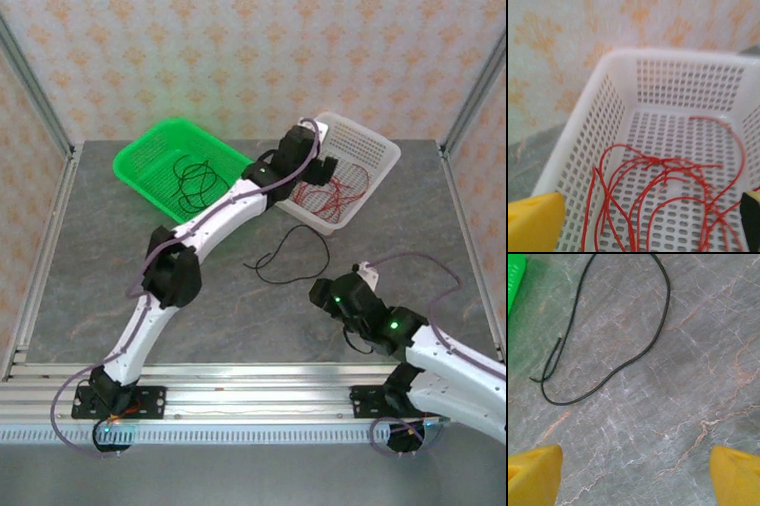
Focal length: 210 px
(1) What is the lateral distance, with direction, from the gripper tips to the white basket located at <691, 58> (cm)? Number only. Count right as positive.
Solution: 6.1
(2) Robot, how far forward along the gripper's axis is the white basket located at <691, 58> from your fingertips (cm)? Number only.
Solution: 25.3
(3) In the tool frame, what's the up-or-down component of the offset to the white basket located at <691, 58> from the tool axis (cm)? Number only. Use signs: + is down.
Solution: -3.0
